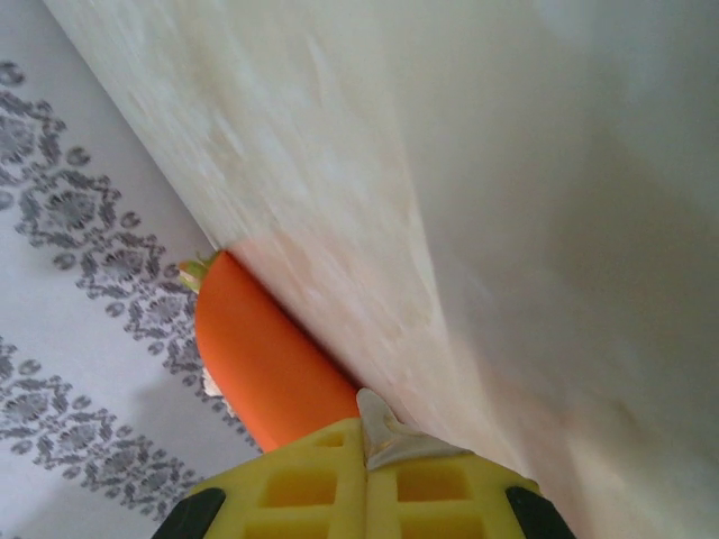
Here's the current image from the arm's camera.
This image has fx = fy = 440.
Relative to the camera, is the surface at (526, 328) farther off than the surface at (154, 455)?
no
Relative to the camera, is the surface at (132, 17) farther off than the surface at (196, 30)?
yes
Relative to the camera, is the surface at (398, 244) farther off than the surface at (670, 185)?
yes
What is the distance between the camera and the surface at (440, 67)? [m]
0.055 meters
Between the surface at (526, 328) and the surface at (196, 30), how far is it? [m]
0.103 meters
